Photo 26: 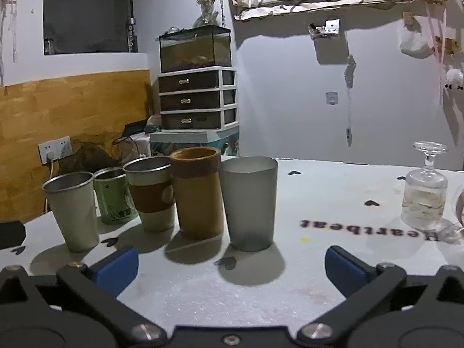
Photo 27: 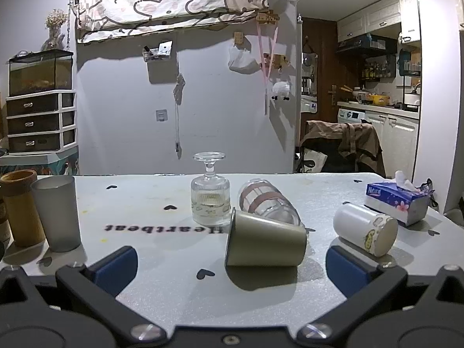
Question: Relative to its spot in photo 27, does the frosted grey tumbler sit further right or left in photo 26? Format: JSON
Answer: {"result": "right"}

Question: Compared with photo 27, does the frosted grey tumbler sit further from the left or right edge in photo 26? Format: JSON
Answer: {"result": "left"}

